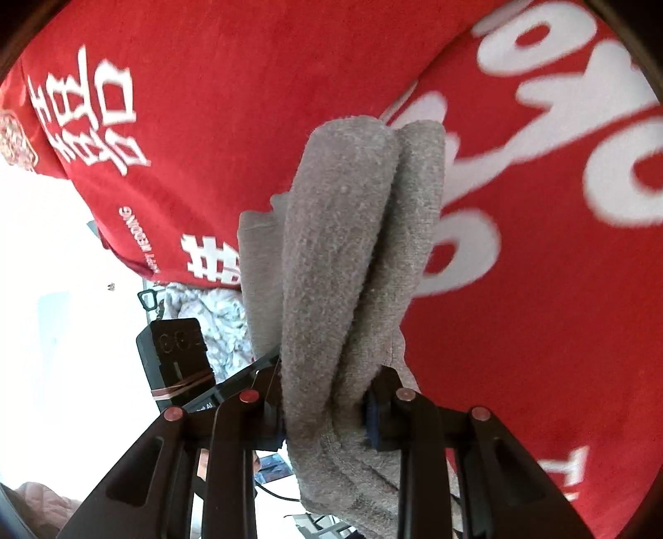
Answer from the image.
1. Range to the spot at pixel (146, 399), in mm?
1684 millimetres
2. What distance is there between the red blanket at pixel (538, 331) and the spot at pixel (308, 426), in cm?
13.9 centimetres
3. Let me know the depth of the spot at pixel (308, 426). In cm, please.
8.4 centimetres
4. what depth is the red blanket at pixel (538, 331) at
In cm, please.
11.4 centimetres
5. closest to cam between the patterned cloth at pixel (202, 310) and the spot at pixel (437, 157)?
The spot at pixel (437, 157)
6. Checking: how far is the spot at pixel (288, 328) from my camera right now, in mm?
80 millimetres
